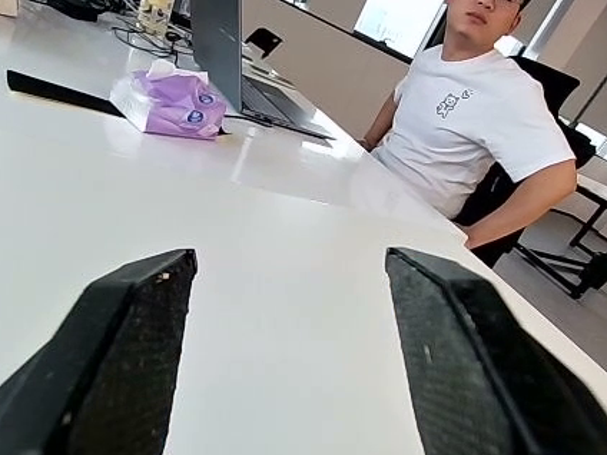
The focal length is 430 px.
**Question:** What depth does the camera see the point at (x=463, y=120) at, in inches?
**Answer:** The point at (x=463, y=120) sits about 44.2 inches away.

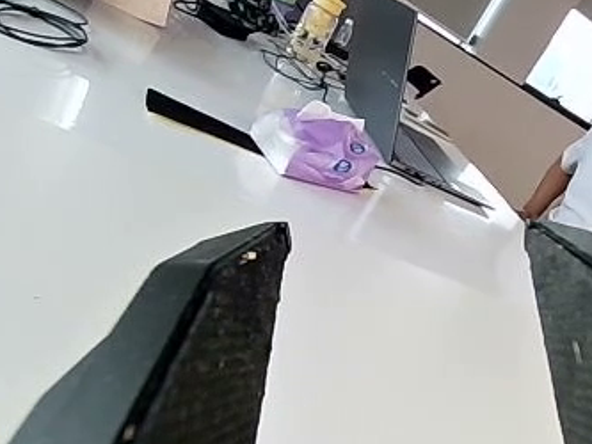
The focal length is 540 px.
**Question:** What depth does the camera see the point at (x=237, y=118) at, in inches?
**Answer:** The point at (x=237, y=118) sits about 27.1 inches away.

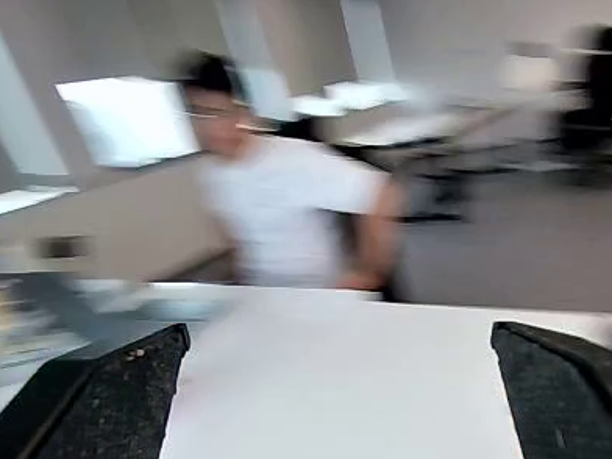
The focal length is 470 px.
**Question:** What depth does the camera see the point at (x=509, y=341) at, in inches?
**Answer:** The point at (x=509, y=341) sits about 3.5 inches away.

